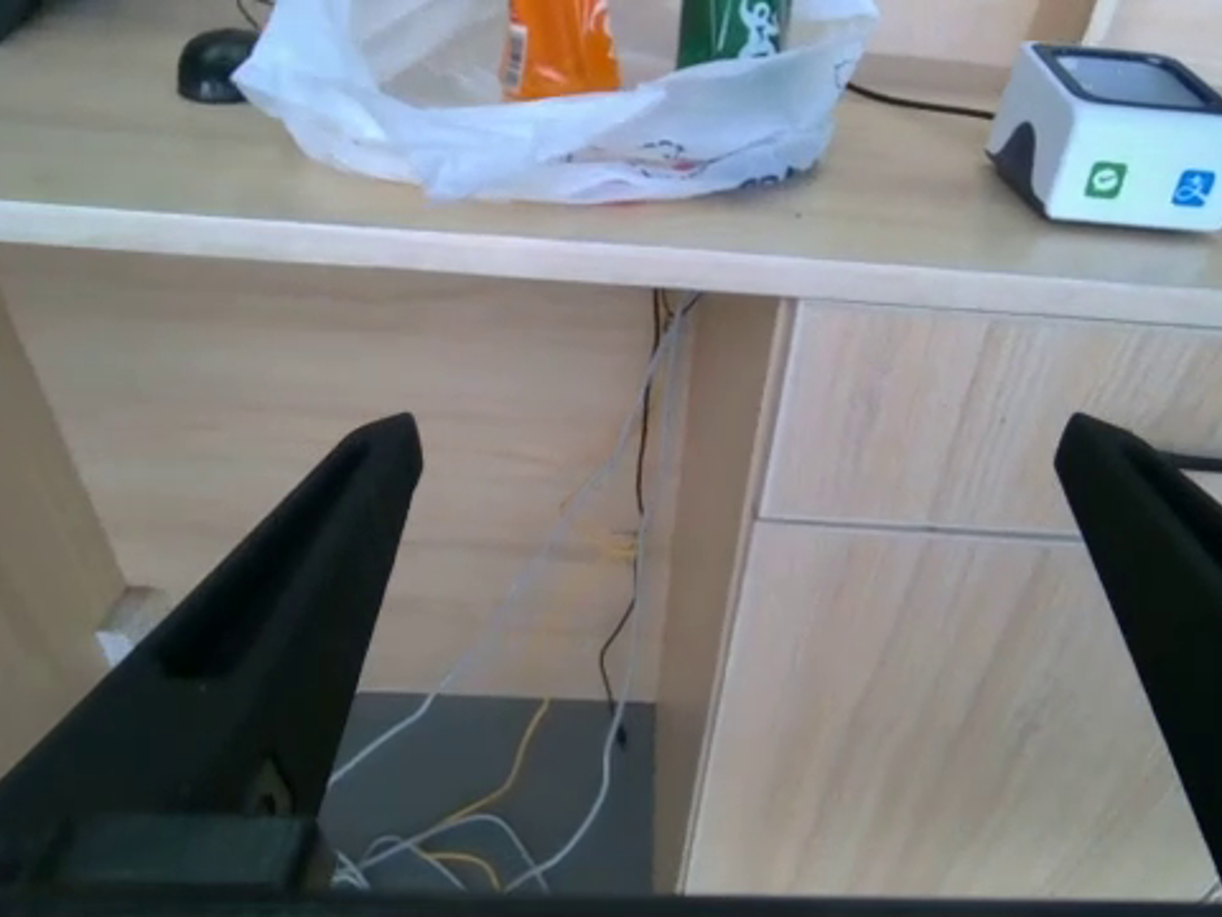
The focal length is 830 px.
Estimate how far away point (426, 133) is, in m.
0.311
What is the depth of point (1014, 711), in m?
0.572
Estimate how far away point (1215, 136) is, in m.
0.403
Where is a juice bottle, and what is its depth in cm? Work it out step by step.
Position in the image: (558, 49)
Edge pixels: (505, 50), (614, 50)
Size in pixels = 614 − 505 = 109 px
Physical size ≈ 6.1 cm
Distance from the camera = focal length × physical size / size in pixels = 830 × 6.1 / 109 = 46.4 cm
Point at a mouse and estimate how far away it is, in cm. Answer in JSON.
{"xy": [217, 49], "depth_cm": 48.8}
